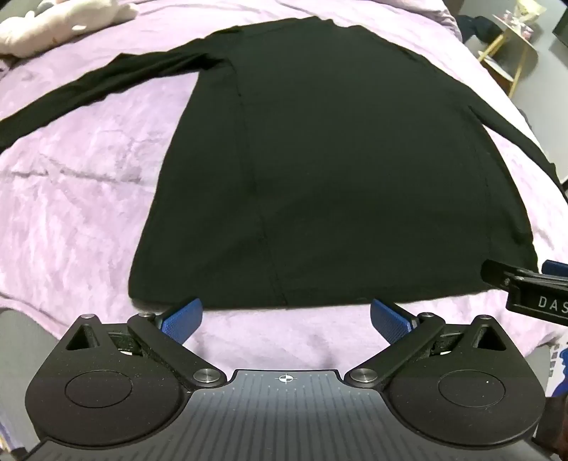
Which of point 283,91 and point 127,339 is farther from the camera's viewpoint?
point 283,91

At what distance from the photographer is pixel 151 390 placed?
5.1cm

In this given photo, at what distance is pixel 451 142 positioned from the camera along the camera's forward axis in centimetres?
30.4

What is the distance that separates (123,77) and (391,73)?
42.5 cm

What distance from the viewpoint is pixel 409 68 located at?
38.7 cm

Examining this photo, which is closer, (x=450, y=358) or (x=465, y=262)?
(x=450, y=358)

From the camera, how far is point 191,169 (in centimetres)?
23.6

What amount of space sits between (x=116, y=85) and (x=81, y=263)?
0.263 metres

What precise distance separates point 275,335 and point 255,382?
0.475 feet

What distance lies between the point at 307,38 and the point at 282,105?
228 millimetres

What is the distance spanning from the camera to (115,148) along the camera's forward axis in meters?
0.242

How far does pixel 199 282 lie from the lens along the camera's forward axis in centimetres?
20.0

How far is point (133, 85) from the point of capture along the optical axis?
0.293 metres

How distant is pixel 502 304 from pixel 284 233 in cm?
28.2

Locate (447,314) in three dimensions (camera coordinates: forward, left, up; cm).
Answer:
(22.7, -16.7, -8.0)

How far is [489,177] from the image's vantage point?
285 mm

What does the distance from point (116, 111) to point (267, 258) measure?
0.279 metres

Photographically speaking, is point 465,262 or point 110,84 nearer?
point 465,262

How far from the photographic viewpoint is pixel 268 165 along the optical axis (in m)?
0.245

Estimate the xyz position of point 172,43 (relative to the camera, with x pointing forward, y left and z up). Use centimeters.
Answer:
(35.9, 20.5, 35.2)

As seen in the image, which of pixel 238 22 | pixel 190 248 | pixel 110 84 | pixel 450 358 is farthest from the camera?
pixel 238 22

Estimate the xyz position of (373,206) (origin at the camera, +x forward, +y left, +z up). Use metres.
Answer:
(0.246, -0.085, 0.029)

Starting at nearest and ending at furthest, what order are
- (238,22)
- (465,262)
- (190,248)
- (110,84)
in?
(190,248), (465,262), (110,84), (238,22)
